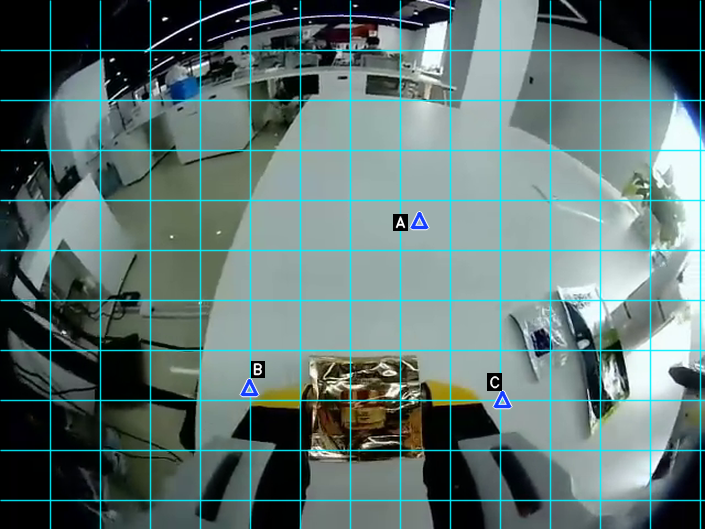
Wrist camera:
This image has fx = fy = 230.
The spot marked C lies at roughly 122 millimeters from the camera.
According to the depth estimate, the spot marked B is 117 millimeters from the camera.
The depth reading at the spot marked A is 212 millimeters.
